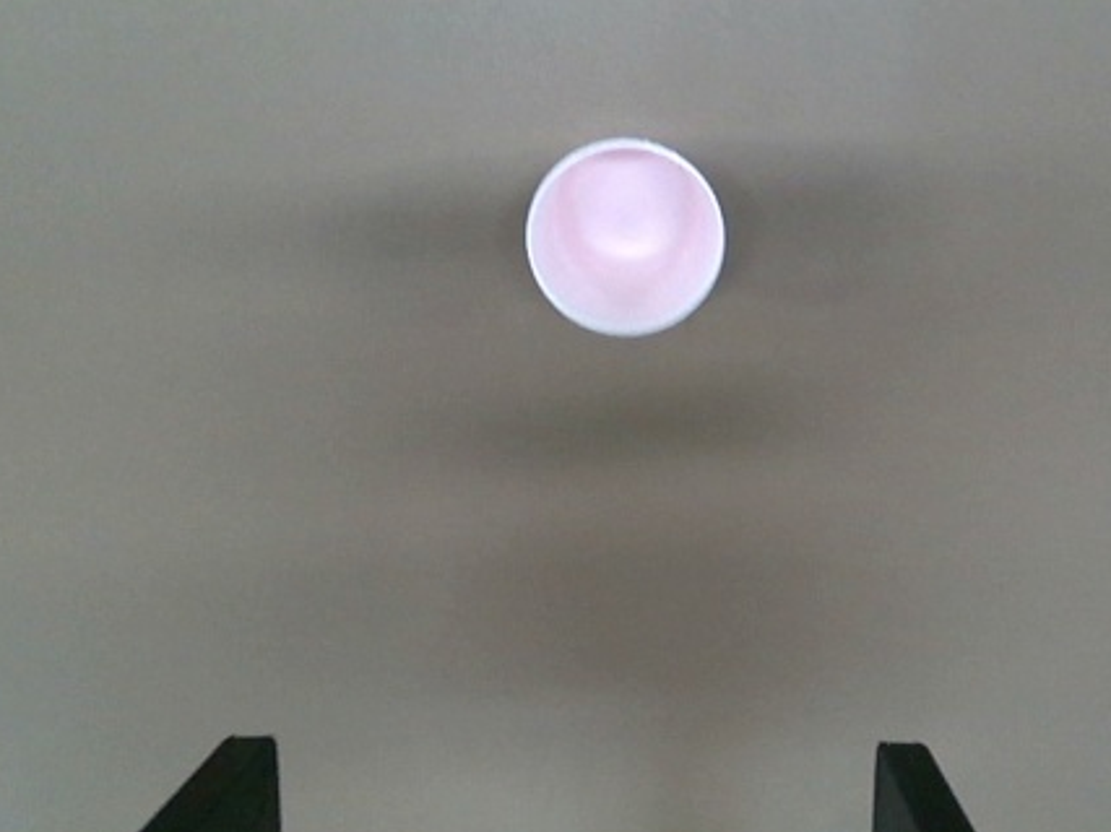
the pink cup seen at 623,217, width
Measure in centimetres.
8 centimetres.
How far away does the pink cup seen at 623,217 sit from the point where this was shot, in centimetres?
43 centimetres.
